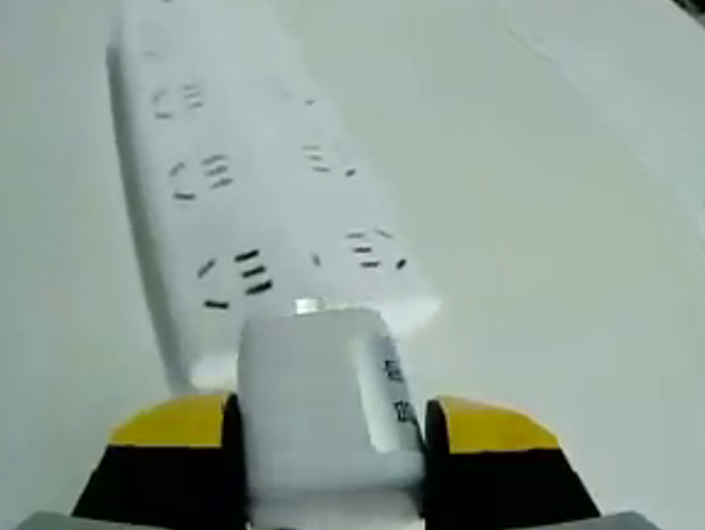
**Let me know the depth of the spot at pixel (185, 234). A rough figure will do. Spell it out.**
One hundred seventy-three millimetres

**is the camera less than 80 millimetres away from the spot at pixel (20, 428)
(yes/no)**
No

**How much is the distance from the spot at pixel (391, 406) to the spot at pixel (249, 28)? A rough figure will do. Spell it out.**
Two hundred twenty-four millimetres

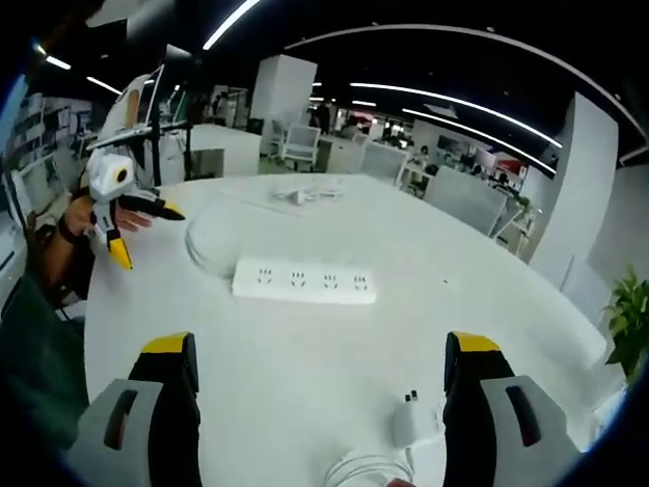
**Let me know the depth of the spot at pixel (289, 70). A rough figure will do. Spell it out.**
Three thousand one hundred ninety-three millimetres

**is the camera less than 1000 millimetres away from the spot at pixel (491, 124)
(yes/no)**
No

**How much is the distance from the spot at pixel (385, 138) to the spot at pixel (476, 234)? A rough figure will do. Spell it out.**
Four thousand five hundred fifty-eight millimetres

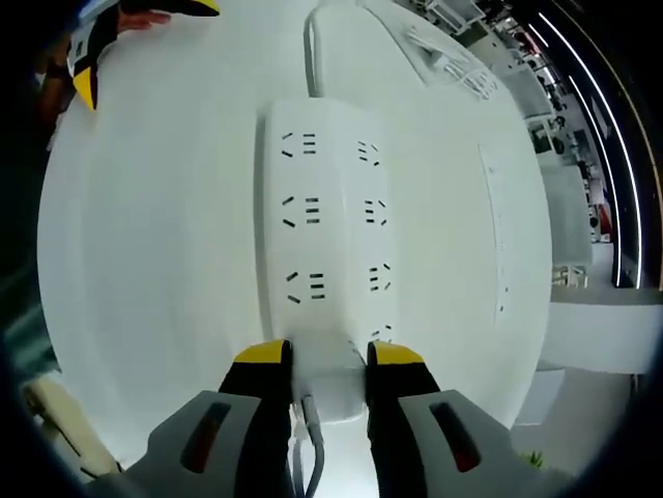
**Let me know the depth of the spot at pixel (350, 297). A rough figure will do. Spell it out.**
One hundred thirty-six millimetres

**is the camera less than 200 millimetres away from the spot at pixel (459, 100)
(yes/no)**
No

**How much is the distance from the spot at pixel (488, 189) to the spot at pixel (336, 212)? A rough figure will do. Spell it out.**
Two hundred eighty-seven millimetres

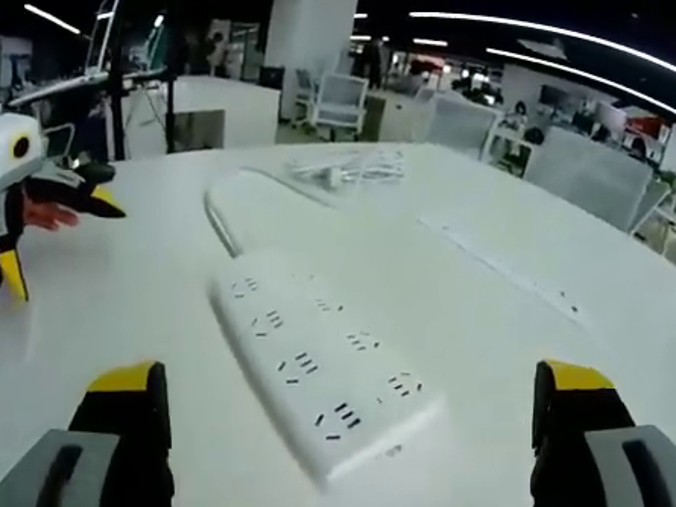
**Let me know the depth of the spot at pixel (537, 111). A rough figure will do. Spell it out.**
Three thousand seven hundred twenty-three millimetres

**is the camera less than 640 millimetres away from the spot at pixel (593, 190)
(yes/no)**
No

**How much is the distance from the spot at pixel (523, 249) to the spot at pixel (154, 213)? A rough figure will do. Spell it out.**
Five hundred fifty millimetres

